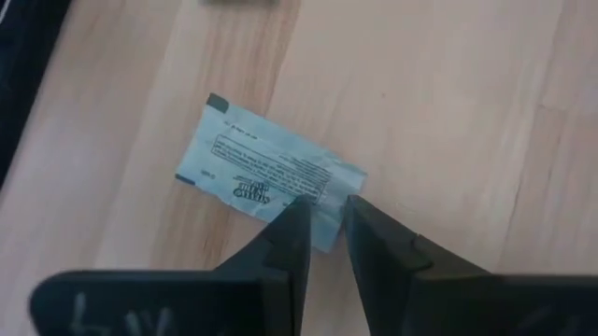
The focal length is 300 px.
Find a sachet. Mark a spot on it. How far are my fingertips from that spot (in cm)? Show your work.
Where the fingertips would meet: pixel (327, 218), depth ≈ 10.9 cm
Sachet: pixel (271, 173), depth ≈ 7.9 cm
Forward = object depth - fingertip depth = 7.9 - 10.9 = -3.0 cm
Right of the fingertips ≈ -1.8 cm
Down from the fingertips ≈ -1.7 cm
Straight-line distance = sqrt(forward^2 + right^2 + down^2) = sqrt((-3.0)^2 + (-1.8)^2 + (-1.7)^2) = 3.9 cm
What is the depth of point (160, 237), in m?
0.081
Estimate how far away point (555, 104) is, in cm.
8.3
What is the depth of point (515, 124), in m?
0.083
